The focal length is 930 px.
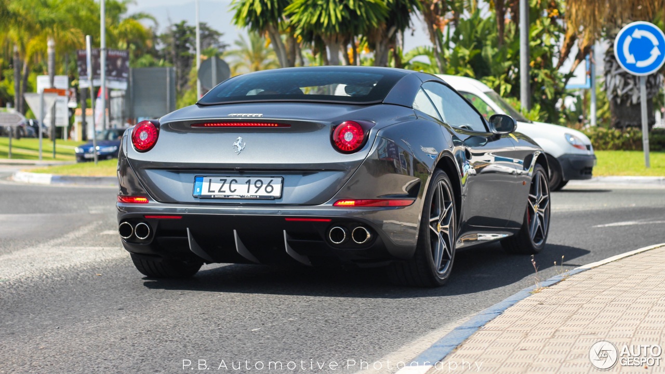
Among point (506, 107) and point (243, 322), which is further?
point (506, 107)

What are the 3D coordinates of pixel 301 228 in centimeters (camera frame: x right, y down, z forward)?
(-17, 23, 505)

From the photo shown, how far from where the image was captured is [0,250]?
7.78 metres

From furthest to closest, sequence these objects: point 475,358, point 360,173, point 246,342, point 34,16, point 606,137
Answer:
1. point 34,16
2. point 606,137
3. point 360,173
4. point 246,342
5. point 475,358

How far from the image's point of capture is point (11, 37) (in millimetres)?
63781

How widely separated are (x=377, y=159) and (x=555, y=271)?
2.07 meters

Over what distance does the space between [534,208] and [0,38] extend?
62485mm

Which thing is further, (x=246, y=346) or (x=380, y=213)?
(x=380, y=213)

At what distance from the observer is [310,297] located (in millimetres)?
5395

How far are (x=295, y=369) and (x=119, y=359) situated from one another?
76cm

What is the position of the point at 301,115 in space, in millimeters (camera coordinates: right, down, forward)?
(-174, -396, 5168)

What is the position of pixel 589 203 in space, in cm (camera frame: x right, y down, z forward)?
(339, 22, 1230)

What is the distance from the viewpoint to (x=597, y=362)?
350cm

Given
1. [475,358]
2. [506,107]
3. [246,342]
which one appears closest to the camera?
[475,358]

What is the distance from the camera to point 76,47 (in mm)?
71562

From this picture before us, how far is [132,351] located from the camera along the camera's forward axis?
4059 mm

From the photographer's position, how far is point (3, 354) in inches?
159

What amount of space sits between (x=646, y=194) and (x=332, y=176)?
10006 millimetres

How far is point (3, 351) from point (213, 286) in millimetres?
1873

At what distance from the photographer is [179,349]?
4.11m

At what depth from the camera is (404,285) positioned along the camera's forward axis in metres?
5.72

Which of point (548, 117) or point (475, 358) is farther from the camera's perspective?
point (548, 117)

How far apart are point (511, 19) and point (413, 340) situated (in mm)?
26041
